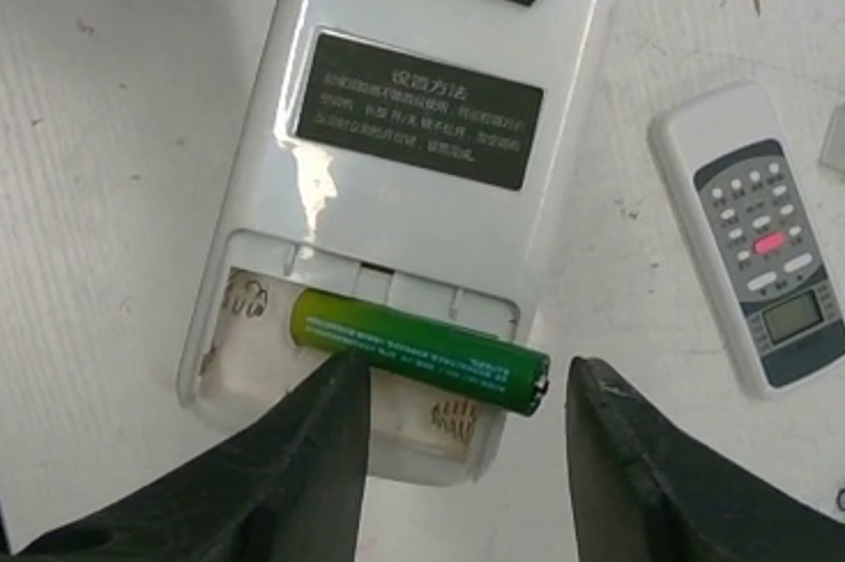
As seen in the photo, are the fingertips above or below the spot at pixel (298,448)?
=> Above.
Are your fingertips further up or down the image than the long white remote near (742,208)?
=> Down.
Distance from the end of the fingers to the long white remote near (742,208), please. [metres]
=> 0.264 meters.
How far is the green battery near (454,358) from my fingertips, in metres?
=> 0.013 meters.
